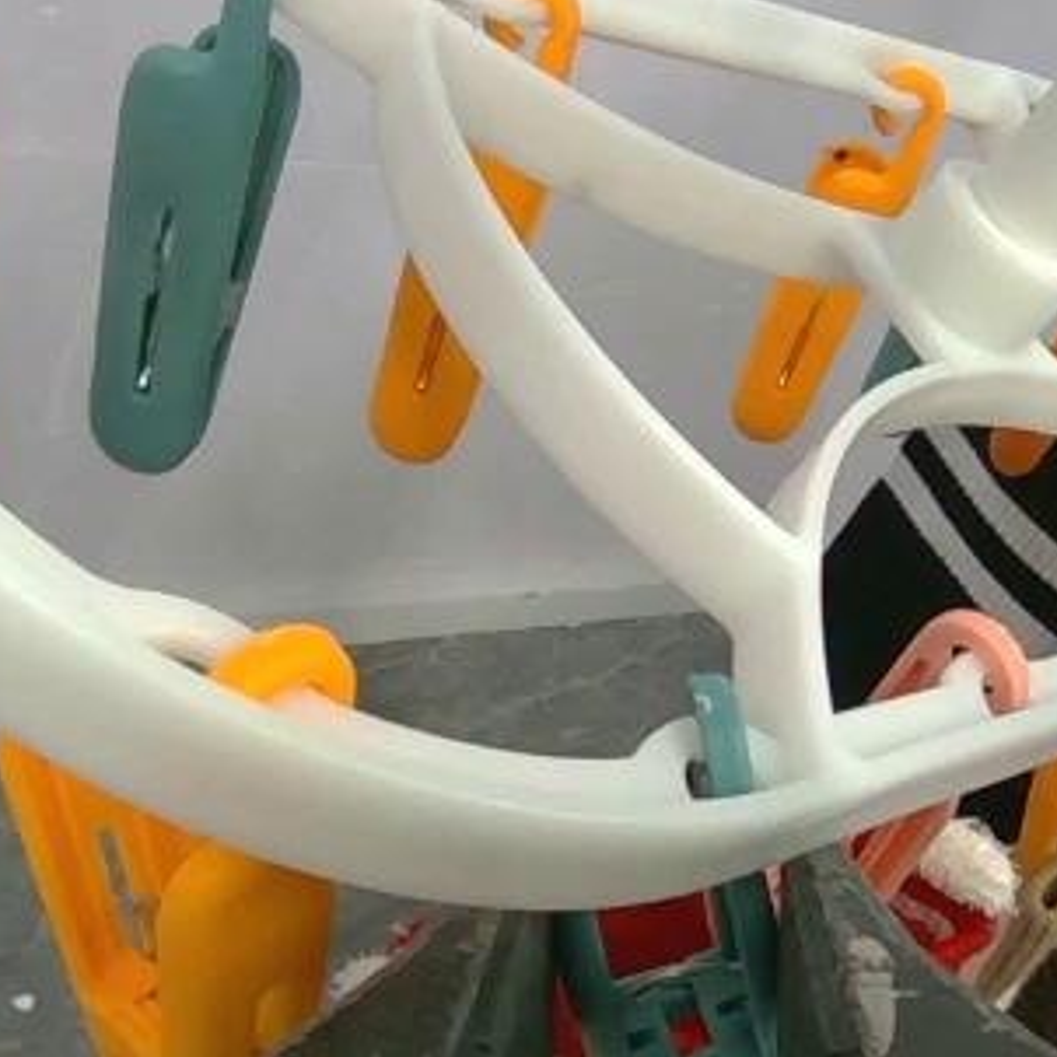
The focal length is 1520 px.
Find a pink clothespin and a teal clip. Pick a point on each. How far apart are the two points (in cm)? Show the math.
Pink clothespin: pixel (978, 631), depth ≈ 15.3 cm
Teal clip: pixel (215, 89), depth ≈ 17.2 cm
Gap across the image ≈ 10.4 cm
Depth gap = 17.2 − 15.3 = 1.9 cm
Total distance = √(gap across the image² + depth gap²) = √(10.4² + 1.9²) = 10.6 cm
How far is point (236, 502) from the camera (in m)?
0.649
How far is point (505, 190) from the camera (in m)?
0.185
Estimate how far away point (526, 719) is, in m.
0.710
